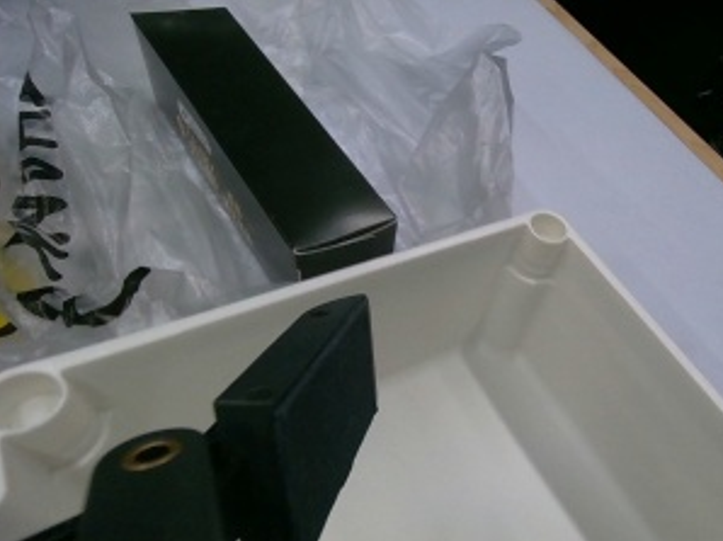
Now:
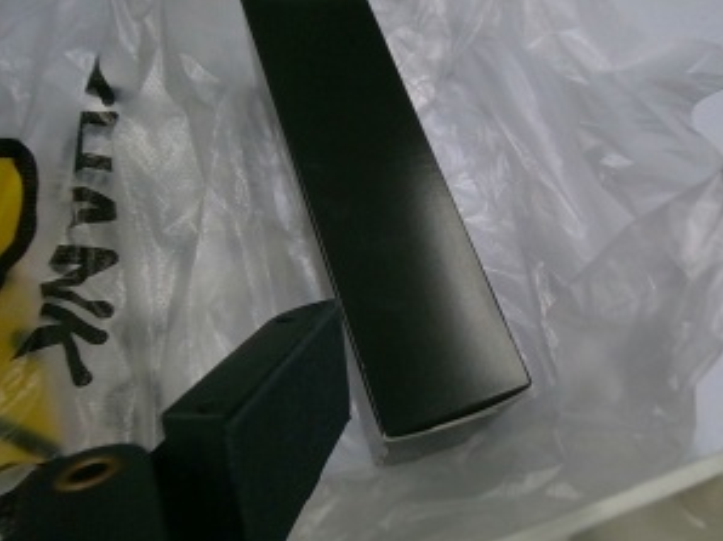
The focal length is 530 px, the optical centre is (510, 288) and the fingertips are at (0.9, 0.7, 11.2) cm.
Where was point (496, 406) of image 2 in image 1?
[373, 232]
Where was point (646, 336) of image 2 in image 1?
[465, 166]
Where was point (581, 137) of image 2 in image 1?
[416, 93]
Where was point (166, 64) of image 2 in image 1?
[86, 64]
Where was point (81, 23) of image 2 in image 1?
[4, 63]
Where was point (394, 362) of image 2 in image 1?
[294, 211]
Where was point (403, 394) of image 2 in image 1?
[303, 227]
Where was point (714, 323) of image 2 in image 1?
[501, 137]
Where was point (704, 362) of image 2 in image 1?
[498, 161]
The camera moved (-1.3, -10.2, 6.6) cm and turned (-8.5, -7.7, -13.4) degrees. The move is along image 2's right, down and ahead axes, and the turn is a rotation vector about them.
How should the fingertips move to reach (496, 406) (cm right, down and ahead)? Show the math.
Same point in image 1: (373, 232)
Lens distortion: small
Corrected for the turn = (373, 232) rotated by (8.5, 7.7, 13.4) degrees = (469, 131)
Parallax in y = 131 - 406 = -275 px
Pixels from centre = 131 - 288 = -157 px
Depth = (focal length · move down - pixels from centre · move ahead) / parallax = (530 · (-10.2) - (-157) · 6.6) / (-275) = (-5406 - (-1036.2)) / (-275) = -4369.8 / (-275) = 15.9 cm
Right of the camera = (x - centre x) · depth / focal length = (496 - 510) · 15.9 / 530 = -0.4 cm
Down from the camera = (y - centre y) · depth / focal length = (406 - 288) · 15.9 / 530 = 3.5 cm
Offset = (right, down, depth) - fingertips = (-0.4, 3.5, 15.9) - (0.9, 0.7, 11.2) = (-1.3, 2.8, 4.7) cm
Is that point where the fingertips would close? no
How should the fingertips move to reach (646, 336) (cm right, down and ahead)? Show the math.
Same point in image 1: (465, 166)
Lens distortion: small
Corrected for the turn = (465, 166) rotated by (8.5, 7.7, 13.4) degrees = (576, 81)
Parallax in y = 81 - 336 = -255 px
Pixels from centre = 81 - 288 = -207 px
Depth = (focal length · move down - pixels from centre · move ahead) / parallax = (530 · (-10.2) - (-207) · 6.6) / (-255) = (-5406 - (-1366.2)) / (-255) = -4039.8 / (-255) = 15.8 cm
Right of the camera = (x - centre x) · depth / focal length = (646 - 510) · 15.8 / 530 = 4.1 cm
Down from the camera = (y - centre y) · depth / focal length = (336 - 288) · 15.8 / 530 = 1.4 cm
Offset = (right, down, depth) - fingertips = (4.1, 1.4, 15.8) - (0.9, 0.7, 11.2) = (3.2, 0.7, 4.6) cm
Is that point where the fingertips would close? no
